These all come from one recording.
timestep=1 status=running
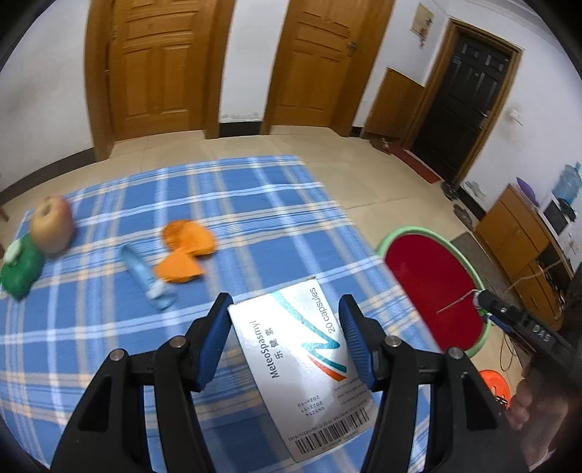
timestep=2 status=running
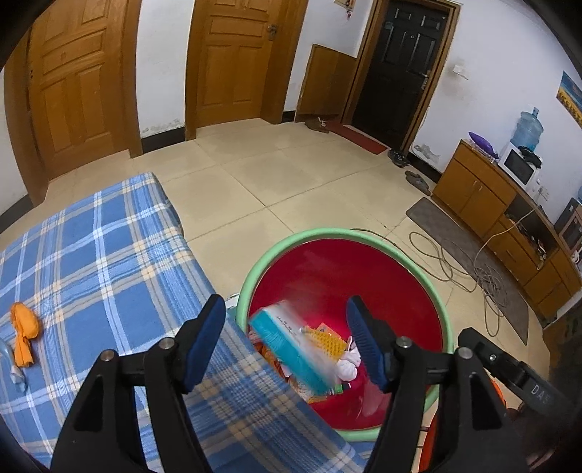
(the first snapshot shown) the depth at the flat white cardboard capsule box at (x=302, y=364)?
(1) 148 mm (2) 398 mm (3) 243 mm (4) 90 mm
4
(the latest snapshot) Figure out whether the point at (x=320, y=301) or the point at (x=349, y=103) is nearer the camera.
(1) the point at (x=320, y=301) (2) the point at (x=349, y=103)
1
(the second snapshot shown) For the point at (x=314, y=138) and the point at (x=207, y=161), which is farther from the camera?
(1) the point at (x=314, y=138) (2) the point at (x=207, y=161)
1
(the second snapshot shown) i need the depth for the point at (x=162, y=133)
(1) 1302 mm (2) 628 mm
1
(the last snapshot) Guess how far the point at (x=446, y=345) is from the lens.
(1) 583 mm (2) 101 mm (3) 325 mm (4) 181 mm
4
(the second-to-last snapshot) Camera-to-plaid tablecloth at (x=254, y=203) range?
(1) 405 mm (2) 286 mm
2
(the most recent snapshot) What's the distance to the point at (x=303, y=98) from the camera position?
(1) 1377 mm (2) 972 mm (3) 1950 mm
3
